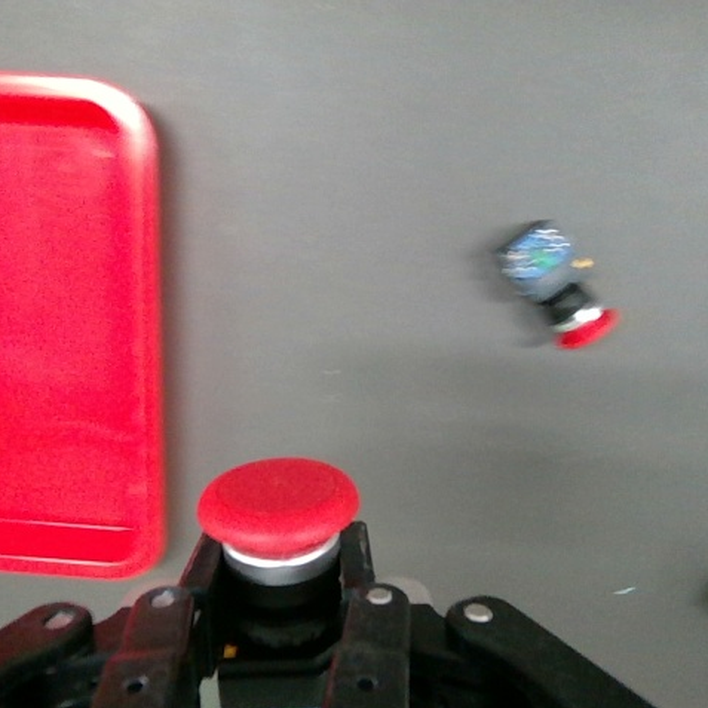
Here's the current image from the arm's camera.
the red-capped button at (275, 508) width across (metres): 0.04
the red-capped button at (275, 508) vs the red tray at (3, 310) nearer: red-capped button
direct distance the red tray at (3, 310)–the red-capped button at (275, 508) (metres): 0.33
